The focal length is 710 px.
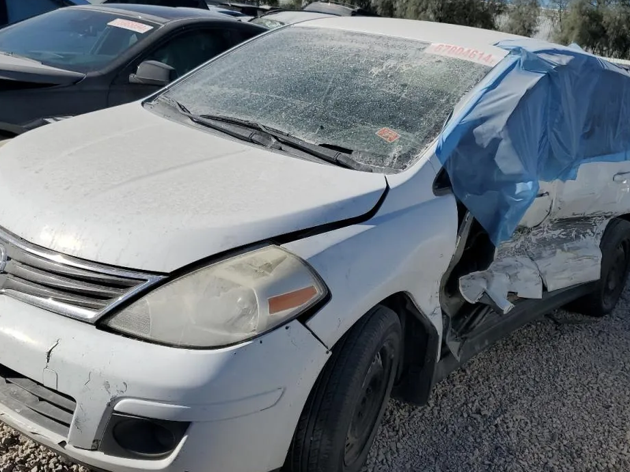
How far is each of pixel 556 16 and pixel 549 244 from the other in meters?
45.2

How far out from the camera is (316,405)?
237cm

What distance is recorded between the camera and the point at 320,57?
3592 millimetres

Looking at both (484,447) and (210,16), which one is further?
(210,16)

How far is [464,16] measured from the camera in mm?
44345

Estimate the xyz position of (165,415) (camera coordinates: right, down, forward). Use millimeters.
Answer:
(-431, 517, 2036)

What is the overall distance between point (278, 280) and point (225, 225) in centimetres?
27

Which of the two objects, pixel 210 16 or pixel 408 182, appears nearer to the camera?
pixel 408 182

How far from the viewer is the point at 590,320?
5.04 meters

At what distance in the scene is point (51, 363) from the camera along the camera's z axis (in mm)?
2098

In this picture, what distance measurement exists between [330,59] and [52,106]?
1.96 m

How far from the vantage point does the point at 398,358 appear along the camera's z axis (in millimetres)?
2830

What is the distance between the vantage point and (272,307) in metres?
2.16

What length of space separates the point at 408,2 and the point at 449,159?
144 feet

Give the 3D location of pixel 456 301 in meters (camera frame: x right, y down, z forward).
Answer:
(0.66, 0.31, 3.32)

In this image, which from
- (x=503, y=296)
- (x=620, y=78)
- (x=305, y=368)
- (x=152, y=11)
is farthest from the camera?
(x=152, y=11)

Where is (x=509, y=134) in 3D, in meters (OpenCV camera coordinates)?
(0.87, -0.45, 3.19)

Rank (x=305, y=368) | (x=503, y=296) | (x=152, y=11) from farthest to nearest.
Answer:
(x=152, y=11) > (x=503, y=296) > (x=305, y=368)

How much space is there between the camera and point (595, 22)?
42854 mm

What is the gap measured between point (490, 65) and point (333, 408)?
187 centimetres

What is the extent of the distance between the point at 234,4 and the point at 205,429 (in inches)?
830

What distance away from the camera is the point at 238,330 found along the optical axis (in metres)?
2.12

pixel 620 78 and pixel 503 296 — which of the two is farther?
pixel 620 78
